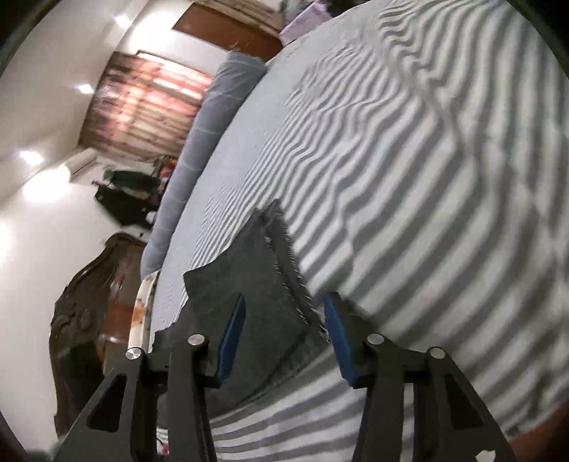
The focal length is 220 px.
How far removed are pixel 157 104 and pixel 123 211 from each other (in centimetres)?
189.1

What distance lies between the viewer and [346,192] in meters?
0.12

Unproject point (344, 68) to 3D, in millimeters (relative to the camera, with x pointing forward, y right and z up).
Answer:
(171, 64, 181)

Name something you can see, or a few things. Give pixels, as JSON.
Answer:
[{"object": "dark carved headboard", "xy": [85, 309]}, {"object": "pants", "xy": [263, 295]}]

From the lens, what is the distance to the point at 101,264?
151.5 centimetres

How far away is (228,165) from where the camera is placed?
44.5 cm

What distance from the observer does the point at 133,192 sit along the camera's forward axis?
2.19 meters

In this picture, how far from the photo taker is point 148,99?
8.036 feet

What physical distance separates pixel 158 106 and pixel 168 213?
2.80 m

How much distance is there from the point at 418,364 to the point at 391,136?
0.372 feet

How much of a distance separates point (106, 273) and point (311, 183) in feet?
6.87

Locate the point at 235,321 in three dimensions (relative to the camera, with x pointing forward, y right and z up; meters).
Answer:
(0.091, -0.021, -0.035)

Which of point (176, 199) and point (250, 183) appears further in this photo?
point (176, 199)

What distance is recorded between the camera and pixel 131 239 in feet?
6.40

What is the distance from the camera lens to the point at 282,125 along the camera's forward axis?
0.834 ft

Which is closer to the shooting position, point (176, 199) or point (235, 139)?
point (235, 139)

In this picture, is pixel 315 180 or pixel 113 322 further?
pixel 113 322

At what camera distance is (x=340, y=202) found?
124 millimetres
